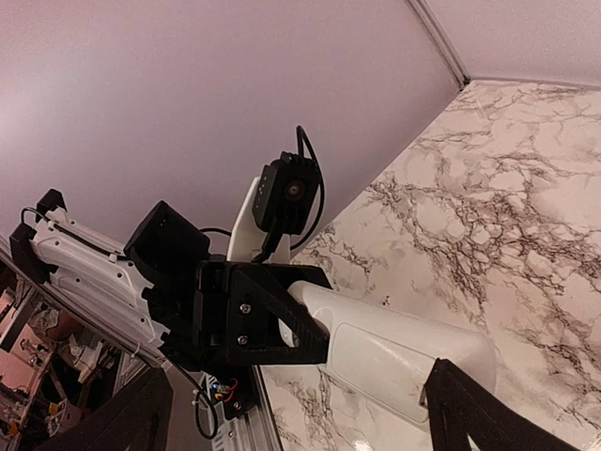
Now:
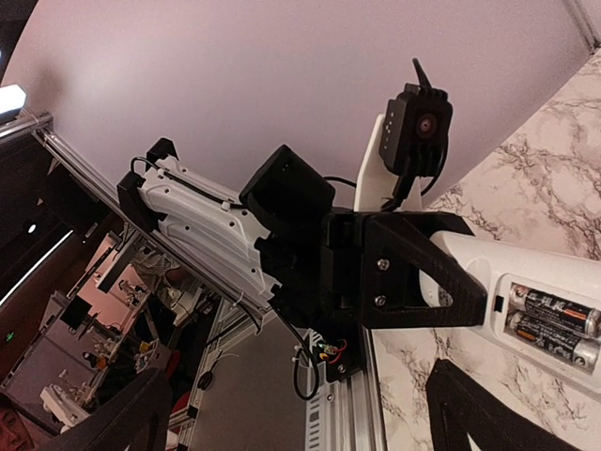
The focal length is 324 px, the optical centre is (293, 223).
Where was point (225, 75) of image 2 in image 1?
[110, 131]
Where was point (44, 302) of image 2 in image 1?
out of view
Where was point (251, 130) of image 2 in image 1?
[134, 184]
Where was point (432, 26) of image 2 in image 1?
[304, 78]
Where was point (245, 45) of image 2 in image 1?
[129, 102]
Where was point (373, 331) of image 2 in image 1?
[262, 368]
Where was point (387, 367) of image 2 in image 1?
[278, 399]
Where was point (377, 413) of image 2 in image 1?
[276, 442]
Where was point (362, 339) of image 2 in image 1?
[253, 377]
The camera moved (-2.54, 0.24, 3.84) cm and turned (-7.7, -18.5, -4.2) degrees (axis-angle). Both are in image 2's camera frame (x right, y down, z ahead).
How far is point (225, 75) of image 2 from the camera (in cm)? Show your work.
Match in image 1: (110, 131)
Lens distortion: too large to triangulate
Depth by eye ≈ 54.2 cm
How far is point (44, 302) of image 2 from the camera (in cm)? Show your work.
Match in image 1: out of view, so can't triangulate
Depth by eye ≈ 334.0 cm
